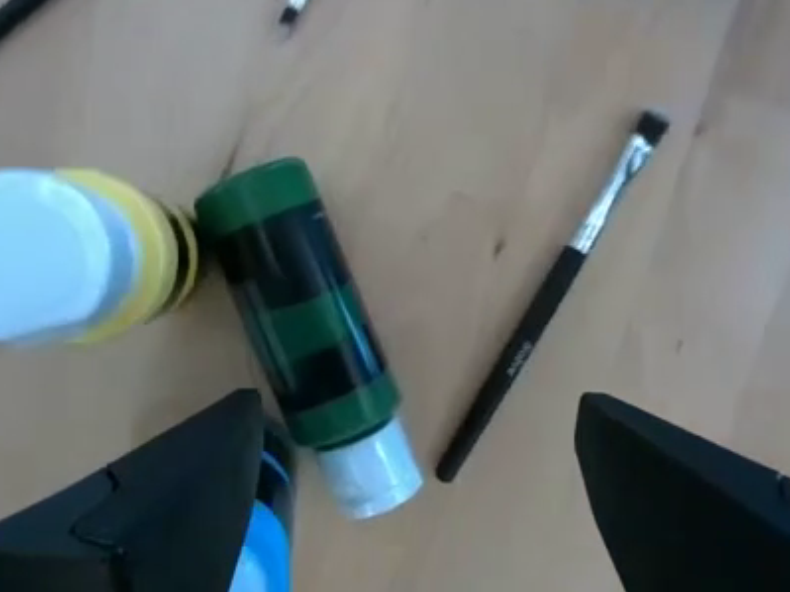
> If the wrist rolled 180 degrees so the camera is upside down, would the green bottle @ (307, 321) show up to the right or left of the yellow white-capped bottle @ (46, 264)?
Left.
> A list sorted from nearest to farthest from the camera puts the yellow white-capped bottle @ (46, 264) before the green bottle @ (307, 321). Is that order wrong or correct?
Correct.
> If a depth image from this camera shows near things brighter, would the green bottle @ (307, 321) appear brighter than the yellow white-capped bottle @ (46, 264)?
No.
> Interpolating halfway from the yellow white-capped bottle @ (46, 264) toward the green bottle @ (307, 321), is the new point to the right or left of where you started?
Right.
